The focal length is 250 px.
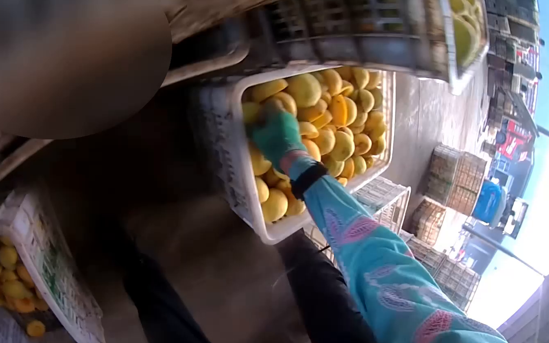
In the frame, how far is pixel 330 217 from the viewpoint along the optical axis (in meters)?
0.316

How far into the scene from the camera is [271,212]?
0.526 meters

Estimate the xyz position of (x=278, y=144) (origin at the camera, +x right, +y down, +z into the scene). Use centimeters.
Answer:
(0.6, -4.1, 38.4)

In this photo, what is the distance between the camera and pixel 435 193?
203.7 cm

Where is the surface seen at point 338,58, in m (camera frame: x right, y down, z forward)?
(0.088, -0.155, 0.310)

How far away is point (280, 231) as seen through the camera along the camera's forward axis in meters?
0.573

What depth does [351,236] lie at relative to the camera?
29.0 centimetres

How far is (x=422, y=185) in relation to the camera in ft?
6.357

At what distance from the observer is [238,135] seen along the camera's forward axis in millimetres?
405

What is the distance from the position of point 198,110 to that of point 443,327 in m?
0.575

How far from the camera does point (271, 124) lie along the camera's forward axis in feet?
1.308

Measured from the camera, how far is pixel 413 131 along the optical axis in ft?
5.363

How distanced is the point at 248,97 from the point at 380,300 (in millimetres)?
402

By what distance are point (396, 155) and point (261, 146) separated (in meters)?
1.547

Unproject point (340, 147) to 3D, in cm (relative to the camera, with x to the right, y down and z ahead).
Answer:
(15.3, -5.8, 57.2)
